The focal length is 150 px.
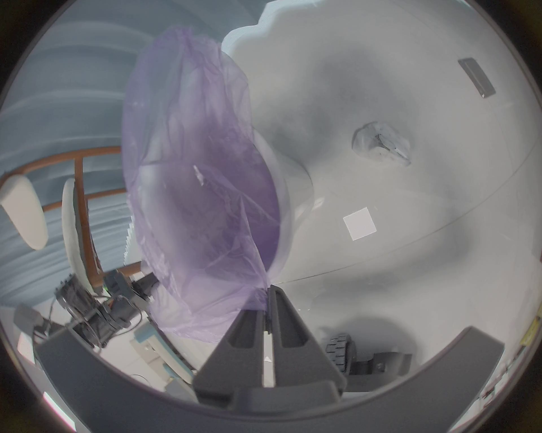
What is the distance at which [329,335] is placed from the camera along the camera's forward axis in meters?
0.381

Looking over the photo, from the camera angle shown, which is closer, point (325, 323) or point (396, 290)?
point (396, 290)

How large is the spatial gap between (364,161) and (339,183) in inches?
2.84

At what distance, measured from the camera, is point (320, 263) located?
0.358m

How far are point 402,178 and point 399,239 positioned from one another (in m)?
0.130

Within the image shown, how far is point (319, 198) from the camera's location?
323 mm

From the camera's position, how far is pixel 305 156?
0.315 meters

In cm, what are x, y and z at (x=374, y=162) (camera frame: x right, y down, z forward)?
(21.5, -11.2, 25.0)

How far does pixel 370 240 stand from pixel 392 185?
5.12 inches

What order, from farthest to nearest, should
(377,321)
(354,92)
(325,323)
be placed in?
(325,323) → (377,321) → (354,92)

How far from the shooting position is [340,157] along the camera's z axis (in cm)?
28.1

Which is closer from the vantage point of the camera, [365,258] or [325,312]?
[365,258]

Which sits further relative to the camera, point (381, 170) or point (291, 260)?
point (291, 260)

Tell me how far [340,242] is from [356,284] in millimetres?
128

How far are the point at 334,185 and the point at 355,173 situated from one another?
0.054m

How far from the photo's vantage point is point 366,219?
28.4 cm

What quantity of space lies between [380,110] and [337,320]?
0.553 meters

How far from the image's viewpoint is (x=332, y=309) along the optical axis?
0.362 meters

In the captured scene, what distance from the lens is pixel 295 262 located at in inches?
15.52

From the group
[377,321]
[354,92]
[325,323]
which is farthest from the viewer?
[325,323]

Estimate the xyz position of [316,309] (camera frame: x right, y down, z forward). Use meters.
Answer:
(0.141, 0.281, 0.386)

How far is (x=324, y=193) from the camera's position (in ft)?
1.035

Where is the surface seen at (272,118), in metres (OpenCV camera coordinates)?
(0.006, -0.248, 0.325)
